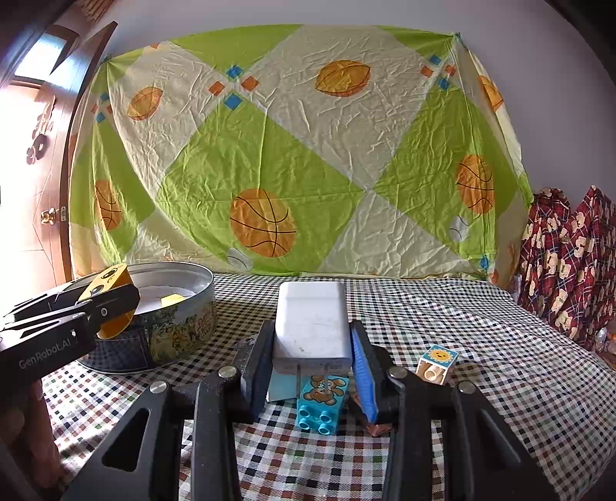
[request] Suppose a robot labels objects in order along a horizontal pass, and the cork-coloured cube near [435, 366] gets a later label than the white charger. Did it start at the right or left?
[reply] Left
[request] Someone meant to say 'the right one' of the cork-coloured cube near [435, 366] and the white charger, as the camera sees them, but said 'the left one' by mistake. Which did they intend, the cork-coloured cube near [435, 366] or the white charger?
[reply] The cork-coloured cube
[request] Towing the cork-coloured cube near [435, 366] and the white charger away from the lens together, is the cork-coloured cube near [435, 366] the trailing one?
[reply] No
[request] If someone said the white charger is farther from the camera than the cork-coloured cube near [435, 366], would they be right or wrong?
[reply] Wrong
